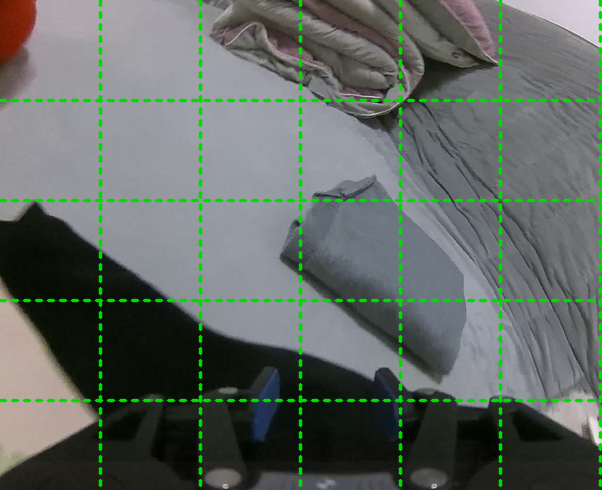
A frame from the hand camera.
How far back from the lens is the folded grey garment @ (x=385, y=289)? Approximately 11.6 inches.
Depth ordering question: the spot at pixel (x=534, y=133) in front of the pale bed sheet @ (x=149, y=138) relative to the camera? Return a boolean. false
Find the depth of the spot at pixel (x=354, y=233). Approximately 12.5 inches.
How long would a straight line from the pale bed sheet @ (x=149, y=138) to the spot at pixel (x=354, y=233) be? I'd say 8.5 inches.
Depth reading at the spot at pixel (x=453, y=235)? I'd estimate 24.1 inches.
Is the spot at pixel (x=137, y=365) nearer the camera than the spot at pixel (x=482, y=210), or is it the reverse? That's the spot at pixel (x=137, y=365).
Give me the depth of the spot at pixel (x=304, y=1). I'd say 24.6 inches.
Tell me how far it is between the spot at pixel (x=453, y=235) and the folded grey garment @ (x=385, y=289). ~15.2 inches
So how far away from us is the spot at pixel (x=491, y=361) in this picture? Roughly 16.0 inches.
